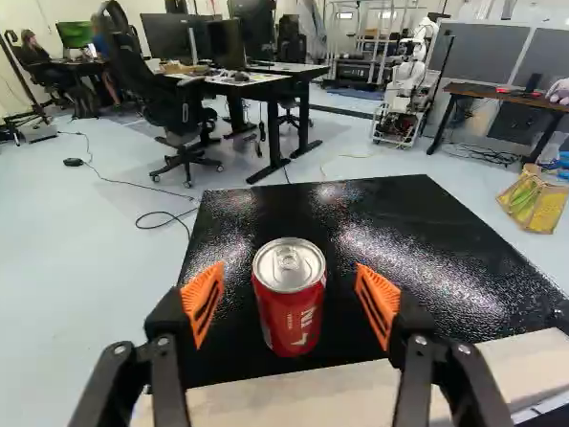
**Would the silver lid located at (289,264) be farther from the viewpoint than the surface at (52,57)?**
no

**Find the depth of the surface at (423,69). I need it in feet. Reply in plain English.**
The surface at (423,69) has a depth from the camera of 7 ft.

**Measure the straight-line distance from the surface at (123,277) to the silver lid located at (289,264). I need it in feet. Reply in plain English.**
The distance from the surface at (123,277) to the silver lid located at (289,264) is 5 ft.

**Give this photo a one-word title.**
Workspace

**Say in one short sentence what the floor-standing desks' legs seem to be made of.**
The desk legs seem to be made of black-painted metal.

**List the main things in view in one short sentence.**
A red can, orange-tipped gripper fingers, a black tabletop, desks, office chairs, monitors and cables are in view.

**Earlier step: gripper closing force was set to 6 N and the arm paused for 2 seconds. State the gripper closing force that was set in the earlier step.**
The gripper closing force was set to 6 N.

